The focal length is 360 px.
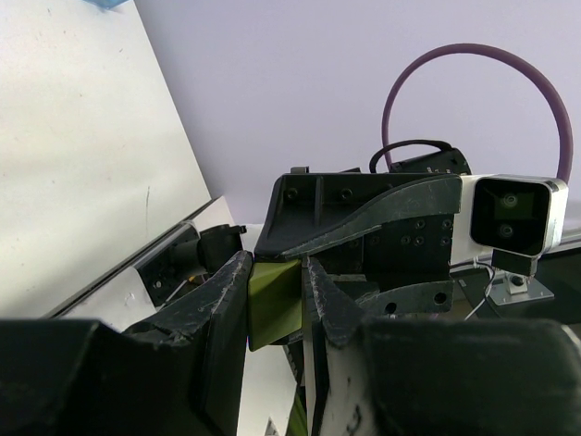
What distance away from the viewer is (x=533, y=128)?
739 millimetres

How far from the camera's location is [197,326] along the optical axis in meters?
0.07

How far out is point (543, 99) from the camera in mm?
719

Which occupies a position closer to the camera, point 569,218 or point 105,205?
point 105,205

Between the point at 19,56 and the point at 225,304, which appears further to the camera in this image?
the point at 19,56

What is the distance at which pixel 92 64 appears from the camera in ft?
1.91

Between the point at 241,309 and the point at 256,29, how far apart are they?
2.557ft

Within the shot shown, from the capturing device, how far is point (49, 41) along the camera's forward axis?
508 millimetres

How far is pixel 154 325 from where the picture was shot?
7.4 cm

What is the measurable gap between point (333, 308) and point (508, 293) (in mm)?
882

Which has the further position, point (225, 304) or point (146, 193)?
point (146, 193)

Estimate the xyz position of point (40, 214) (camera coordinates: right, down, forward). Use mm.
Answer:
(-299, -4, 429)

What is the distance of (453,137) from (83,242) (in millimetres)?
717

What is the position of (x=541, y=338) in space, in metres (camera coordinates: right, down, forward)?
(0.023, 0.011, 0.033)

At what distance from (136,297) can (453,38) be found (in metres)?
0.74

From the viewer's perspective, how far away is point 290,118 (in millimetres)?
815

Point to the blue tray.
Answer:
(106,0)

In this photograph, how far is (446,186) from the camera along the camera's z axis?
0.637 ft
